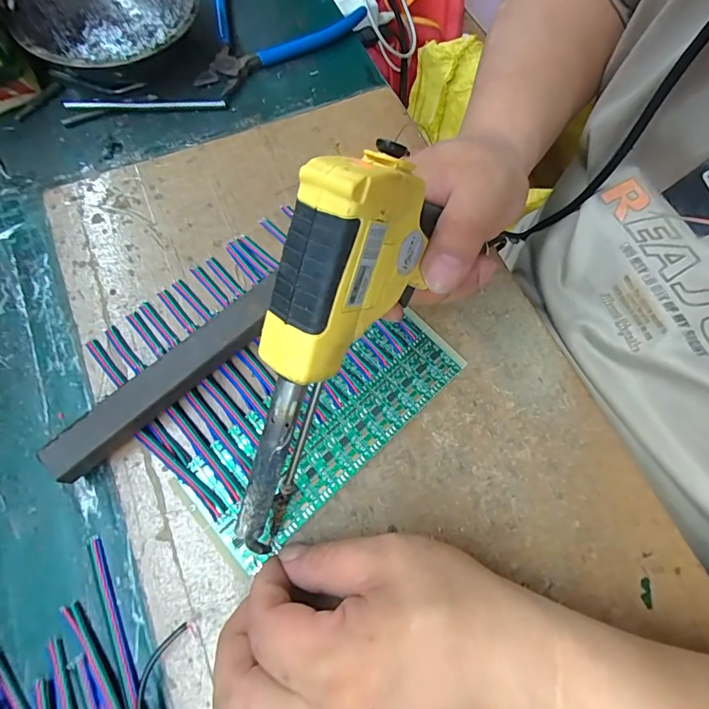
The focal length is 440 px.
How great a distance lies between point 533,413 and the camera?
10.13 inches

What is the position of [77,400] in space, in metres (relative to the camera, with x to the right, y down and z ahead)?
(-0.156, 0.025, 0.264)

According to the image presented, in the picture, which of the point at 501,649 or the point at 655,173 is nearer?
the point at 501,649

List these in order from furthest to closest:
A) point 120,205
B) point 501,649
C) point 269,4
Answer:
point 269,4 > point 120,205 > point 501,649

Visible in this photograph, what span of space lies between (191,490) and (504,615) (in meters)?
0.16

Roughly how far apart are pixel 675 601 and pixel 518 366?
0.461ft

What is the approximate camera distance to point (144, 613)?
0.23 m

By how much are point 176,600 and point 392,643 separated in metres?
0.12

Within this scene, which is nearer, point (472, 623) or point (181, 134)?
point (472, 623)

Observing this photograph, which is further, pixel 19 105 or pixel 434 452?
pixel 19 105

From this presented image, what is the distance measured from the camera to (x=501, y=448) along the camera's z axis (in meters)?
0.25

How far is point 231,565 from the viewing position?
236 mm

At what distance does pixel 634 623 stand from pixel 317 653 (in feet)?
0.54

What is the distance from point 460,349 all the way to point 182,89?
11.01 inches

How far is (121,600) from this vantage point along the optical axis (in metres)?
0.23

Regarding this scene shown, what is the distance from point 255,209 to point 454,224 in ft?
0.53

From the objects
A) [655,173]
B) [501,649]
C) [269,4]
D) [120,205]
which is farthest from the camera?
[269,4]

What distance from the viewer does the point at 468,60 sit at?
0.58 metres

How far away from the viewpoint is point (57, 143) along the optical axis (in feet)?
1.04

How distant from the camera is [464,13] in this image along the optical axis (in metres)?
0.73

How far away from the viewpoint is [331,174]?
0.480ft

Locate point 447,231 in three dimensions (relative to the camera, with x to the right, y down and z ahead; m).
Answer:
(0.041, -0.055, 0.189)

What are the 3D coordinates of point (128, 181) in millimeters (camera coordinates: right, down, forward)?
(-154, -119, 305)
